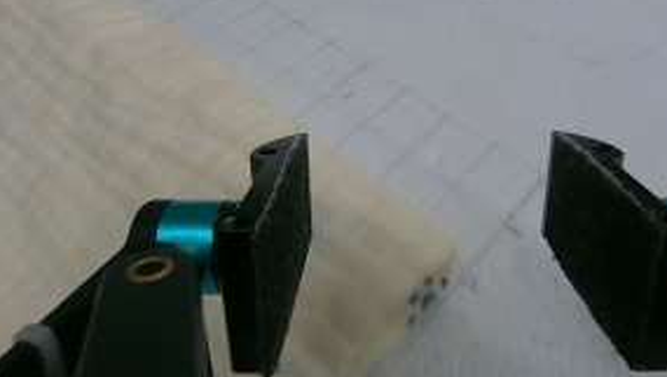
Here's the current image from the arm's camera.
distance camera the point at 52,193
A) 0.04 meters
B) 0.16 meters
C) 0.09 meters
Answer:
B
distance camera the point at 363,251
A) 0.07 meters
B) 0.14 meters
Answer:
B
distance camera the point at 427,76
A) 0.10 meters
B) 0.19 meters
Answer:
B
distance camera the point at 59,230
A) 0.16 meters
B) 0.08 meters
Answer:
A
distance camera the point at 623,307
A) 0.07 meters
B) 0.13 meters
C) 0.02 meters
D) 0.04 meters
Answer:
A
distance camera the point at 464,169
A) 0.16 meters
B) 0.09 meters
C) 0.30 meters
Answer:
A
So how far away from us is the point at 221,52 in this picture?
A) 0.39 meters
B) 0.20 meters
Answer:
B
